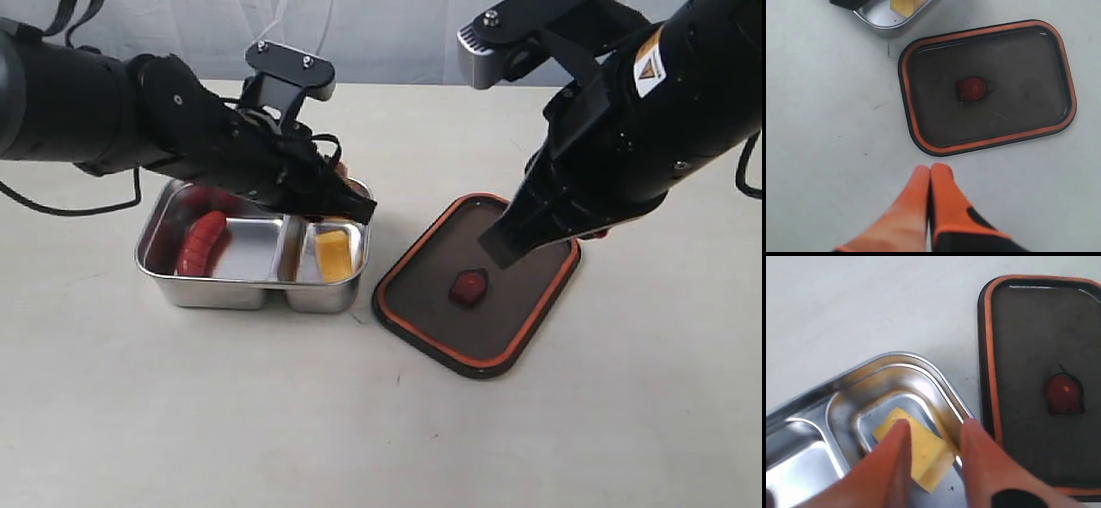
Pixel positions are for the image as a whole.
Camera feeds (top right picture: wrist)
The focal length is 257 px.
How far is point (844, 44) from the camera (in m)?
0.334
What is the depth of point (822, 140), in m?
0.323
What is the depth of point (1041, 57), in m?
0.351
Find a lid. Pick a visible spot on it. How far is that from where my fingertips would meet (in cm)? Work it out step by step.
Where the fingertips would meet: at (932, 183), depth ≈ 12.0 cm
Lid: at (1017, 63), depth ≈ 34.8 cm
Ahead = object depth - fingertip depth = 34.8 - 12.0 = 22.8 cm
Right of the fingertips ≈ 11.4 cm
Down from the fingertips ≈ -10.1 cm
Straight-line distance = sqrt(ahead^2 + right^2 + down^2) = sqrt(22.8^2 + 11.4^2 + (-10.1)^2) = 27.4 cm
